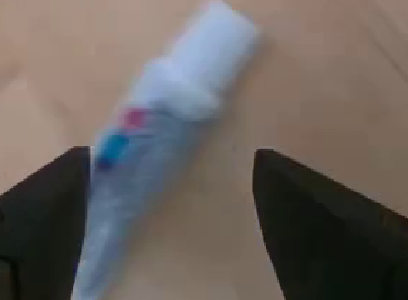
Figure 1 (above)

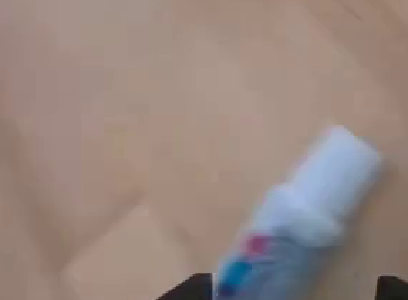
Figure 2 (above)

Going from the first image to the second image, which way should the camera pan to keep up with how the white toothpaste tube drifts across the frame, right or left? right
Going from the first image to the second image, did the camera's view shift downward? no
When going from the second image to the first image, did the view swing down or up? down
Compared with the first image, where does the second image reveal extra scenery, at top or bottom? top
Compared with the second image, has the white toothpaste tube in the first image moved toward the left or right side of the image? left
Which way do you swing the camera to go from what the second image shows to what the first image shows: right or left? right
